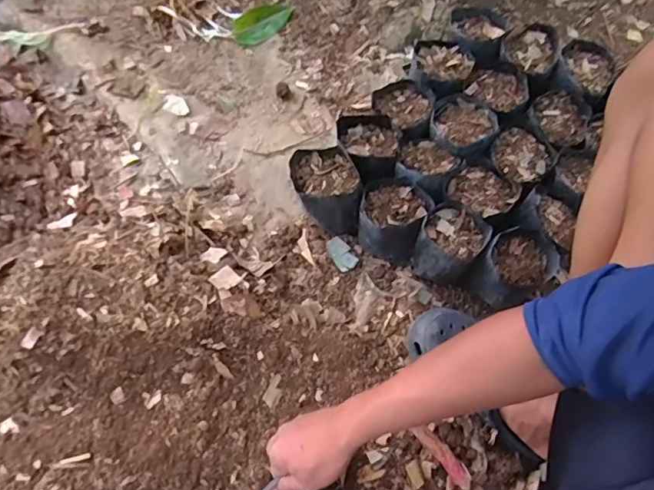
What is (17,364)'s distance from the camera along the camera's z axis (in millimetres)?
645

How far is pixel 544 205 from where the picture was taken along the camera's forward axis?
705mm

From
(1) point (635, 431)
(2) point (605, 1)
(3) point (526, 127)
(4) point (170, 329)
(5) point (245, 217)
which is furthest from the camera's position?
(2) point (605, 1)

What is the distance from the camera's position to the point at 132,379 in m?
0.659

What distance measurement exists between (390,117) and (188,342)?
17.71 inches

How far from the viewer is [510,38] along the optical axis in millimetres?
818

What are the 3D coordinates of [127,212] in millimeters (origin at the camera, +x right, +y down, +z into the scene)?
(-286, -42, 783)

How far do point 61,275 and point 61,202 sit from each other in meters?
0.188

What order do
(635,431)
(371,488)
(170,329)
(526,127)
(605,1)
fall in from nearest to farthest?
1. (635,431)
2. (371,488)
3. (170,329)
4. (526,127)
5. (605,1)

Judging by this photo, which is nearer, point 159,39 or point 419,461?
point 419,461

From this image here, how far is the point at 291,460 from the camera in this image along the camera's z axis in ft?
1.666

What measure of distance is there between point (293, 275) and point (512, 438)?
15.30 inches

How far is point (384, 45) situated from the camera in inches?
37.52

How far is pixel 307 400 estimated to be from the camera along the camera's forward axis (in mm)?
682

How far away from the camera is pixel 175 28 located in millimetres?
989

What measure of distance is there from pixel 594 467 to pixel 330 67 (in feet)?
2.594

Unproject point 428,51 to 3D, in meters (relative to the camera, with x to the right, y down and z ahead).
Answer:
(0.170, -0.310, 0.832)

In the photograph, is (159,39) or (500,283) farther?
(159,39)

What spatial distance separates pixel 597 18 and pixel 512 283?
605 millimetres

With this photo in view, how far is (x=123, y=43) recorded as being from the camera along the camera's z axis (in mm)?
1000

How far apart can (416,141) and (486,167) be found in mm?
114

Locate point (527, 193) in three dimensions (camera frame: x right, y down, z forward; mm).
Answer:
(288, -72, 689)

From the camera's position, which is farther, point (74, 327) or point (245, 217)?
point (245, 217)
